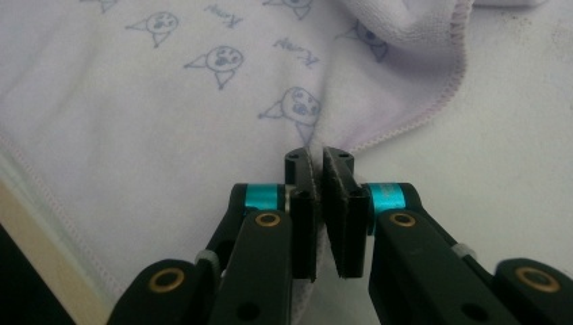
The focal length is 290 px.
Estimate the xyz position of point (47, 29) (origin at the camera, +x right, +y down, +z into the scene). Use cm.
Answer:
(-14.5, -8.1, 17.8)

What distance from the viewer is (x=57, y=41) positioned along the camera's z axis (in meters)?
0.170

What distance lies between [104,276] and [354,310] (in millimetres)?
84

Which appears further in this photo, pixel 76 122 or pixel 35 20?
pixel 35 20

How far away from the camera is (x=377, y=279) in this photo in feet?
0.224

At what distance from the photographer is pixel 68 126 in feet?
0.439

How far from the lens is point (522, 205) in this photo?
4.13 inches

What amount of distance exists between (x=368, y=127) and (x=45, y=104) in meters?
0.154

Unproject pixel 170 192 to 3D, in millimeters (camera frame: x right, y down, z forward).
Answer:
(-45, 12, 113)

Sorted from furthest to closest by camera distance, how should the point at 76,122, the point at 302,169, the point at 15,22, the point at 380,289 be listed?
the point at 15,22 → the point at 76,122 → the point at 302,169 → the point at 380,289

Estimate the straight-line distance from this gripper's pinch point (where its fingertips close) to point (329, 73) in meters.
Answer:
0.050

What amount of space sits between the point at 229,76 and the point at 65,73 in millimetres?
92

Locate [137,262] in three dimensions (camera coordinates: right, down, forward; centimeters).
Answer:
(-5.1, 3.4, 10.0)

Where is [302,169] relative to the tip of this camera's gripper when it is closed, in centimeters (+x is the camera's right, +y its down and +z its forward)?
(-0.4, -0.4, -2.3)

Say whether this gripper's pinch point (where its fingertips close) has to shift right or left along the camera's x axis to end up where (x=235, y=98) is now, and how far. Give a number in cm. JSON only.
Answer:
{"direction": "left", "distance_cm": 3.1}

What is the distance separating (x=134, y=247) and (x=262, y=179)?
51mm

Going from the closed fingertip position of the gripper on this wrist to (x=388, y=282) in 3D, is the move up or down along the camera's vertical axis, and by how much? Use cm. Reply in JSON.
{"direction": "down", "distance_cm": 1.9}

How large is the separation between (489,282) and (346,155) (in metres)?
0.050

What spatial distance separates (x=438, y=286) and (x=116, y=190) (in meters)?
0.112

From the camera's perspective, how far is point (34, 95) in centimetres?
14.9

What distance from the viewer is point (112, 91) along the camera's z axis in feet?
0.469

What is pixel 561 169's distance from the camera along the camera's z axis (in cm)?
11.0

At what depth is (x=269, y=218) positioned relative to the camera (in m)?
0.070

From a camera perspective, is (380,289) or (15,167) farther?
(15,167)

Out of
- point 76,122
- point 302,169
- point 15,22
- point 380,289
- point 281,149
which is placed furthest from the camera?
point 15,22

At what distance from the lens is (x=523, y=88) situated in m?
0.129

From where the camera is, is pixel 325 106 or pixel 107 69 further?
pixel 107 69
